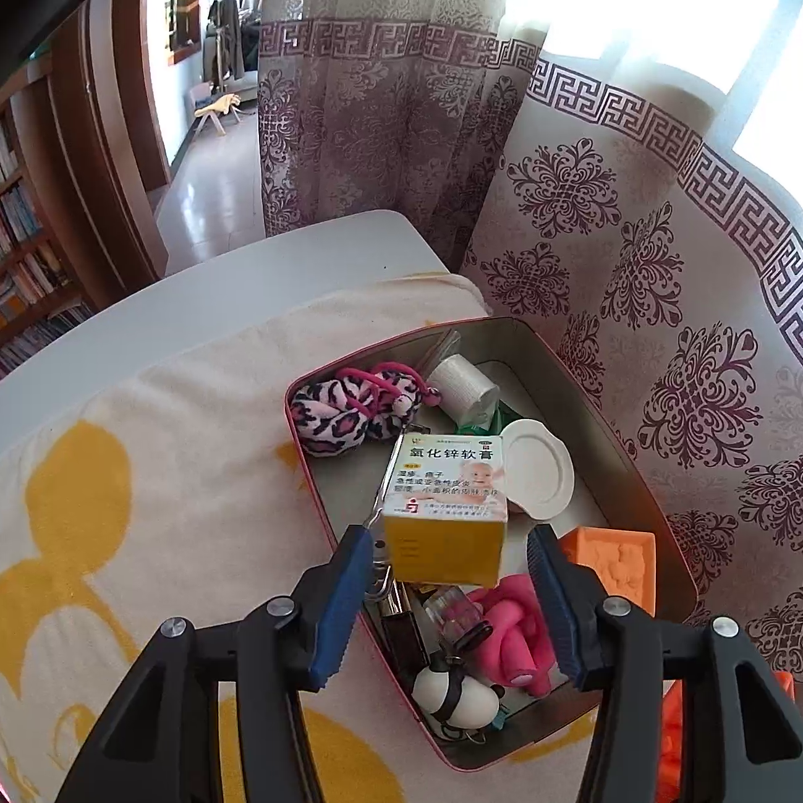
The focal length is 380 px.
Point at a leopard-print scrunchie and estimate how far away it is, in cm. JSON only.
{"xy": [352, 414], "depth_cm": 22.1}
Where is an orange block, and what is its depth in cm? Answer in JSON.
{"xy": [617, 559], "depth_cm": 19.5}
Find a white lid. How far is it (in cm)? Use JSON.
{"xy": [537, 470], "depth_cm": 24.1}
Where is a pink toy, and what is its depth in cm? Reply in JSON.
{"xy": [515, 630], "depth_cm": 18.0}
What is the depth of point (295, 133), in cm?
30.8
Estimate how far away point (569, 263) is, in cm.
43.8
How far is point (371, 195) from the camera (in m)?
0.39
